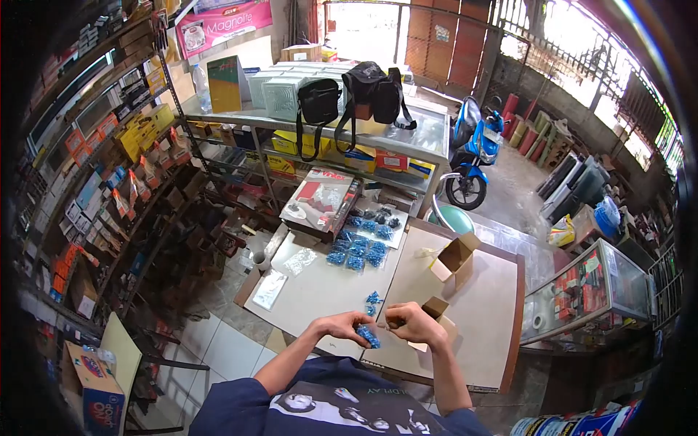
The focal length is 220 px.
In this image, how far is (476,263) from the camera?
88.2cm

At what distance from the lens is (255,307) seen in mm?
741

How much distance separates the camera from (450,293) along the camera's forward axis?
792 mm

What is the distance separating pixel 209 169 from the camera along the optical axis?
1612 millimetres

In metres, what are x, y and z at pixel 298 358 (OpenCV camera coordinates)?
(-0.113, 0.302, 0.398)

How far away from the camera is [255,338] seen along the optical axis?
133.0cm

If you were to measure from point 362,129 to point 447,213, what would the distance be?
0.961m

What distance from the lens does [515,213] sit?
91.71 inches

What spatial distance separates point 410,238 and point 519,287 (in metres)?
0.614

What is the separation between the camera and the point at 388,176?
1.123 metres

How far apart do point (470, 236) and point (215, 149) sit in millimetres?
2403

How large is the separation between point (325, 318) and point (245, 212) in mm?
1564

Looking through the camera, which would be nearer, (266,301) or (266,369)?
(266,369)

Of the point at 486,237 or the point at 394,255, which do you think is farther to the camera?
the point at 486,237

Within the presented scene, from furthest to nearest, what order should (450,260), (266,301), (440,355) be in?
(450,260) > (266,301) > (440,355)

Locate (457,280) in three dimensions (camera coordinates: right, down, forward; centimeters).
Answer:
(41.0, 24.1, 76.7)

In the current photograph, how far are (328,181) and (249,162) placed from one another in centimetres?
103.4

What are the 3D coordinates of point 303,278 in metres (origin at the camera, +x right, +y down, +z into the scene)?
(-0.183, 0.237, 0.831)

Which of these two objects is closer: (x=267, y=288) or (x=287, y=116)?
(x=267, y=288)

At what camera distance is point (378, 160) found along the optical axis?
3.304 feet

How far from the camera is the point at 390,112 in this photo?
837 mm

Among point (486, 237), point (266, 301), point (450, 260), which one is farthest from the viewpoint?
point (486, 237)

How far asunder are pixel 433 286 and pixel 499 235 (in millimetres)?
1574
